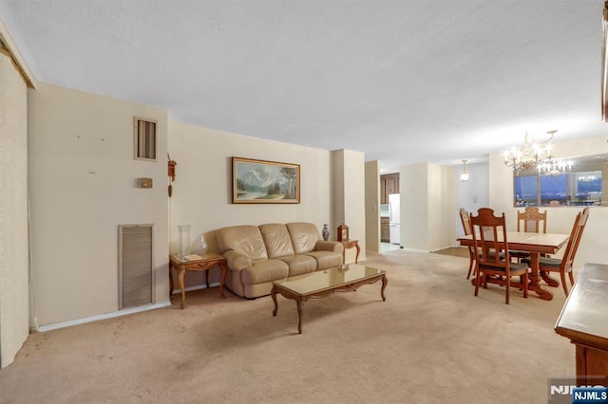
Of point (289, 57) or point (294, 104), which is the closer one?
point (289, 57)

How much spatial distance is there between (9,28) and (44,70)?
2.10 feet

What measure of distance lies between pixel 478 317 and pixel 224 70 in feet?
11.9

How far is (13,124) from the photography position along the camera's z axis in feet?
7.43

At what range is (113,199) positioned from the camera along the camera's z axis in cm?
303

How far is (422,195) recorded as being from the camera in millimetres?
7336

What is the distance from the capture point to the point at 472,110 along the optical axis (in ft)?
11.2

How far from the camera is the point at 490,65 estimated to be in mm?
2338

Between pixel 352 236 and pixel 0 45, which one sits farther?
pixel 352 236

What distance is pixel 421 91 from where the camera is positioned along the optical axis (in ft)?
9.41

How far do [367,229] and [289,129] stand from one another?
4015 millimetres

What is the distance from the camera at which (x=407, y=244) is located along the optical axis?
770 cm

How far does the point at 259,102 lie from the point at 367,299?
9.25 ft

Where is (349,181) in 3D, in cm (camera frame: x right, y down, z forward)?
(97, -44, 579)

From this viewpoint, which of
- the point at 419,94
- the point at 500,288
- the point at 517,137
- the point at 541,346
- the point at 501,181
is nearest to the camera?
the point at 541,346

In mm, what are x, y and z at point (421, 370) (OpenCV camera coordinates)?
(872, 1253, 1998)

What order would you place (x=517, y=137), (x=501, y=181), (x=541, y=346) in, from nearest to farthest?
1. (x=541, y=346)
2. (x=517, y=137)
3. (x=501, y=181)

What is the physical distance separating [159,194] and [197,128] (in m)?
1.30

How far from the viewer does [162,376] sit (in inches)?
77.4

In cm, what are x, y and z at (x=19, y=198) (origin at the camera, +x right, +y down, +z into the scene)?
(-253, -3, 239)

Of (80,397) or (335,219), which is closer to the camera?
(80,397)

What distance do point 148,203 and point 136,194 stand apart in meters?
0.16

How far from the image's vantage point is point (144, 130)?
10.7ft
